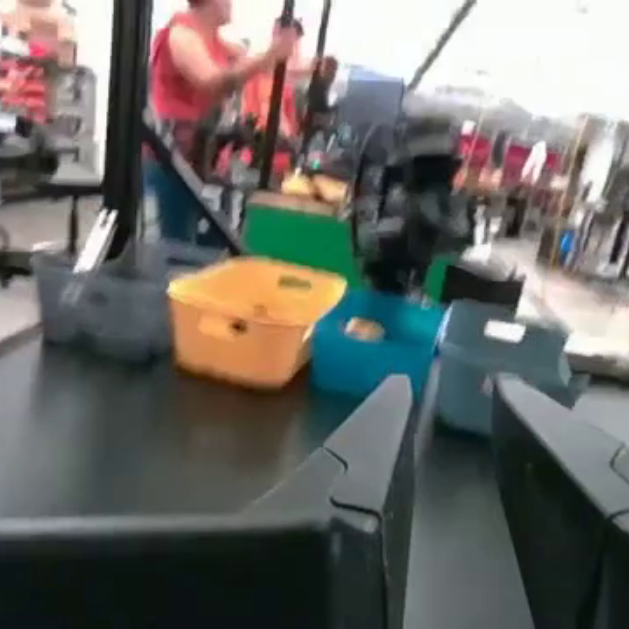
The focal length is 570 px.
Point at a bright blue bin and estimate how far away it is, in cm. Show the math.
Position in the image: (355, 364)
Opposite edges: (315, 333), (432, 357)
Size in the image = √((432 − 315)² + (357 − 333)²) = 119 px
Actual size ≈ 11.7 cm
Distance = focal length × actual size ÷ size in the image = 570 × 11.7 ÷ 119 = 56.0 cm
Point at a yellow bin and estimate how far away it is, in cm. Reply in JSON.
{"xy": [275, 303], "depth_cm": 74.7}
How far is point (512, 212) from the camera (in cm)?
61.5
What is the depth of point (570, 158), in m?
4.72
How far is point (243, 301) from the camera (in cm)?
72.0
